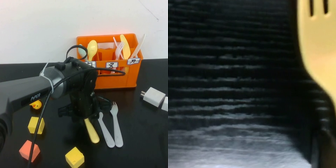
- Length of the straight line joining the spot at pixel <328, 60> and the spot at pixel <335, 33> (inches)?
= 0.4
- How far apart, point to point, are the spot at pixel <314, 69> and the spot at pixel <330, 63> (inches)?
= 0.3
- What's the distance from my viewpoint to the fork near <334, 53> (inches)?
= 4.1
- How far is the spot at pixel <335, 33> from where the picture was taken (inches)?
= 4.0
